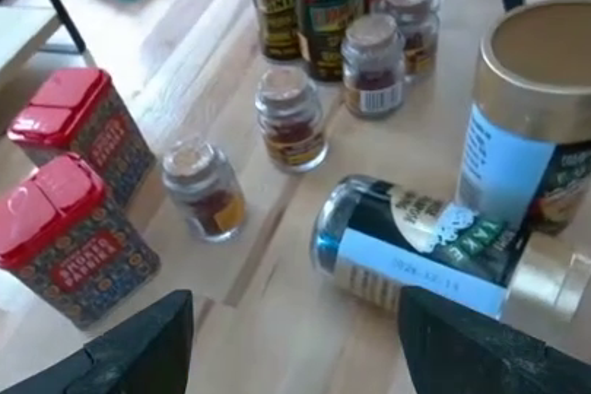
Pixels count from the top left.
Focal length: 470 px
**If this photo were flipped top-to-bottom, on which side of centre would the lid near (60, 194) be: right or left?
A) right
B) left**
B

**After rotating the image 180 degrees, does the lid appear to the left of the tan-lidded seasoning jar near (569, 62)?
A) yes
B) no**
B

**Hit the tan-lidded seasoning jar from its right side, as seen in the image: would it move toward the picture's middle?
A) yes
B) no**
A

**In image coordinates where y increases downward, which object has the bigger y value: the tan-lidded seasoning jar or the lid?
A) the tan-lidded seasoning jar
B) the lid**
B

